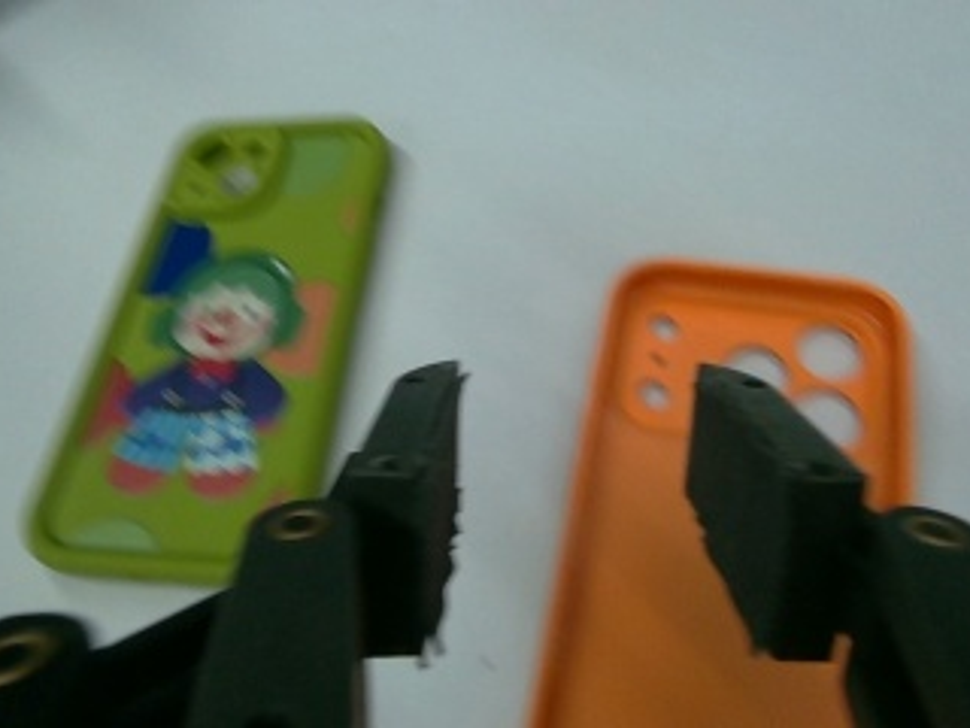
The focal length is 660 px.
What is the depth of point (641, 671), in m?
0.14
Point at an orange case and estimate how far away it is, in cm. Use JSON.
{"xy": [647, 665], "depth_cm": 14.3}
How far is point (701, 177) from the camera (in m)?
0.20
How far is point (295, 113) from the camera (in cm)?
24.1
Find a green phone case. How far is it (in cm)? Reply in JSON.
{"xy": [192, 447], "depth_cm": 17.3}
